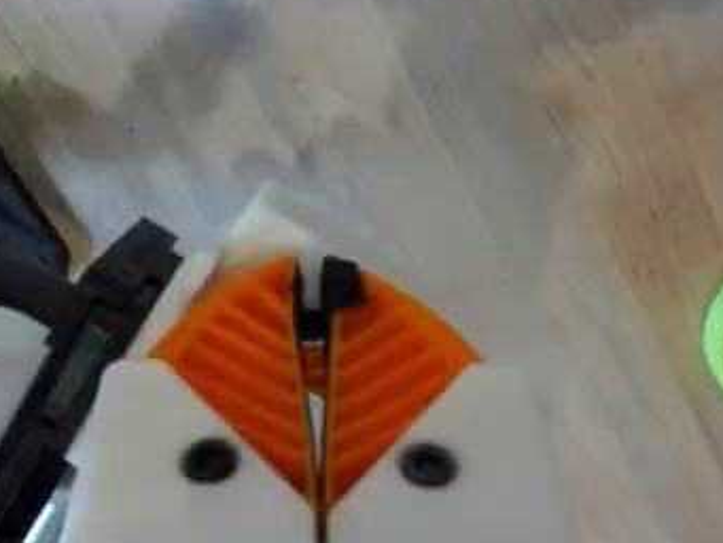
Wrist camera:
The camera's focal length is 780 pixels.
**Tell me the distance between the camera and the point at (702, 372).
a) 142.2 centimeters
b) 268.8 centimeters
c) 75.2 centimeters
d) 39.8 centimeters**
d

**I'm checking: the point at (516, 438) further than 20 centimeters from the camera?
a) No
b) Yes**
a

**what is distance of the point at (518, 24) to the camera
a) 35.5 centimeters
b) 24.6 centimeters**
a

